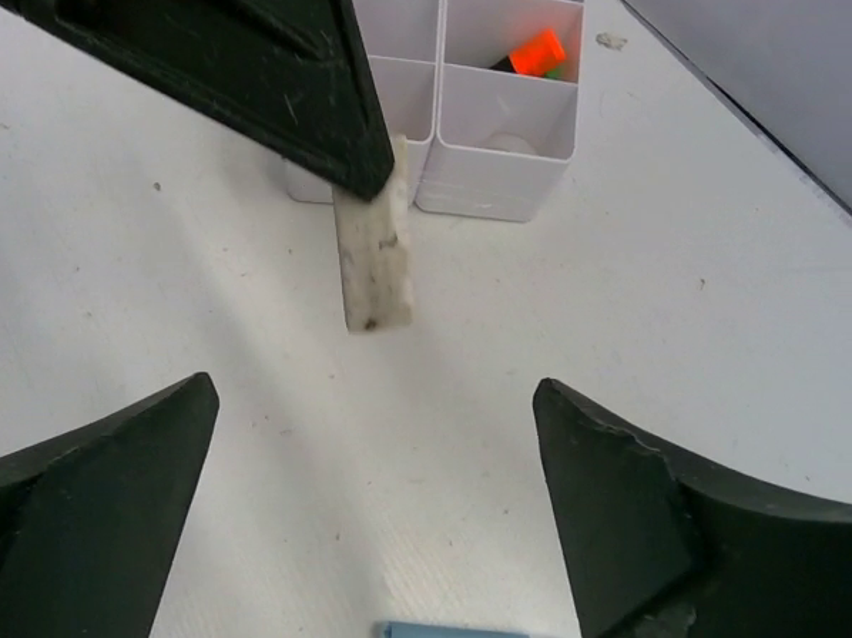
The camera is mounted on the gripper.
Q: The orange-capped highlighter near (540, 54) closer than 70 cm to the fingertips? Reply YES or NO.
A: YES
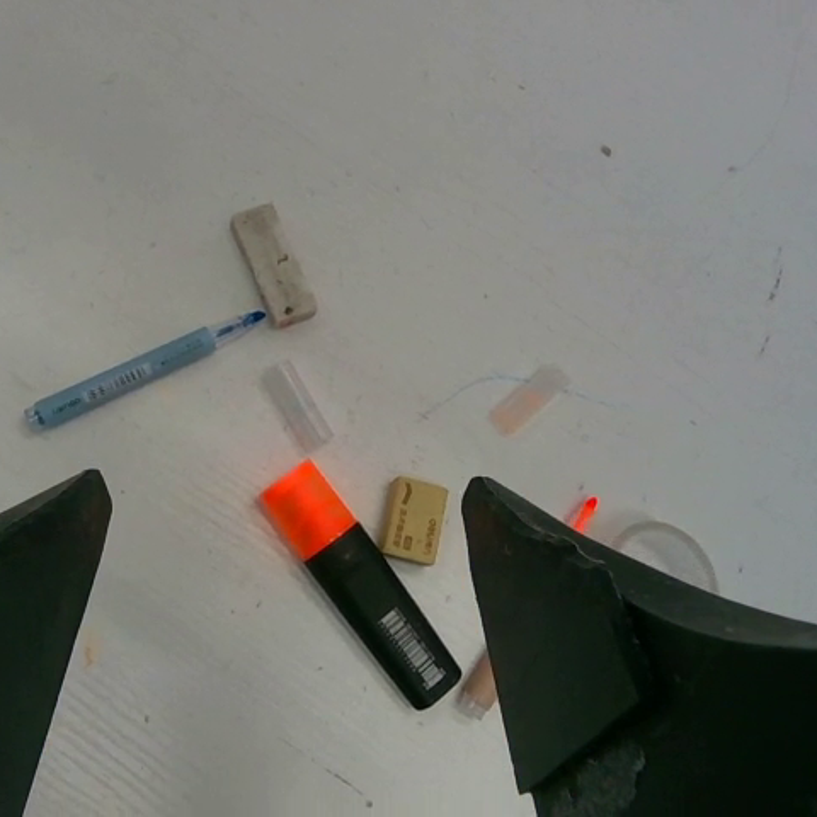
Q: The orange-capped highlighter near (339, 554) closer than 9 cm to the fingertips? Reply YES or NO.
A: NO
